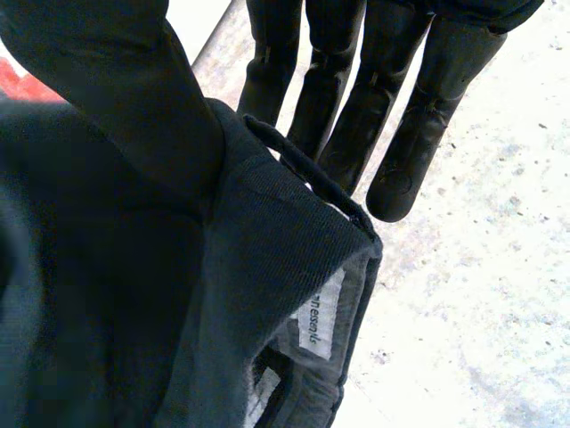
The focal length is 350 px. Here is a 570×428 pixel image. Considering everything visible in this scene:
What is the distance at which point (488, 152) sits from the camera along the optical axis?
0.562 meters

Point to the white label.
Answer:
(319, 320)

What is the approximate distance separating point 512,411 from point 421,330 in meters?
0.157

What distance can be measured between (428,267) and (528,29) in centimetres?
41.4

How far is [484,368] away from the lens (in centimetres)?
52.7

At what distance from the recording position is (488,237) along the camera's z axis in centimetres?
54.7

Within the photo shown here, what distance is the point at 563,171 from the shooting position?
51.2cm

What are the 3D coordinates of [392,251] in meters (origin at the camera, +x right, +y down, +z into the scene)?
(0.194, 0.070, 0.615)

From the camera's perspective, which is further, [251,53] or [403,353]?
[251,53]

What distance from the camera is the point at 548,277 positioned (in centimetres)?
50.3

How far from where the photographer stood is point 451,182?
583 mm

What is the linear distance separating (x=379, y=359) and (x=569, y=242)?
1.109 feet

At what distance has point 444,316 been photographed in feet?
1.844

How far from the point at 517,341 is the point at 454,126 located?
349 millimetres

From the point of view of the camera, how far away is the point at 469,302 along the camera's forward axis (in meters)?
0.547

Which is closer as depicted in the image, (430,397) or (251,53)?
(430,397)

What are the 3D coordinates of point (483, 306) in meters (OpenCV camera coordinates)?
(0.311, 0.147, 0.538)
